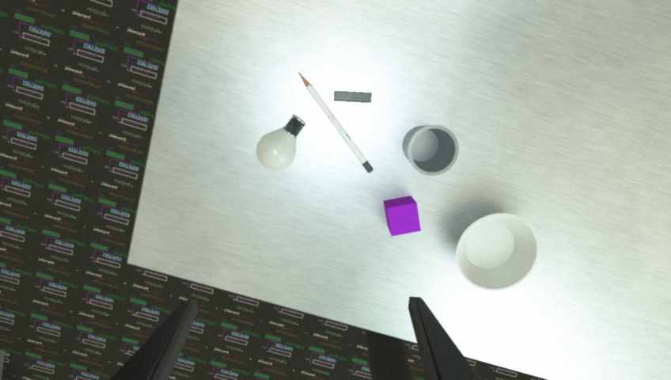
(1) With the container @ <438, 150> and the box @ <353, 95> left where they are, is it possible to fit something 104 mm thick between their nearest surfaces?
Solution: no
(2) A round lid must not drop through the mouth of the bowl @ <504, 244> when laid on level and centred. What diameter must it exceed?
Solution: roughly 79 mm
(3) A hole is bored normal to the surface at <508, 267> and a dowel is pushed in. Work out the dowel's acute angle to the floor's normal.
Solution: roughly 56°
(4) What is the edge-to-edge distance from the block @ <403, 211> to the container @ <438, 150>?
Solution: roughly 32 mm
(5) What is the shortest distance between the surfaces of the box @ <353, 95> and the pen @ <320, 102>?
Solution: roughly 8 mm
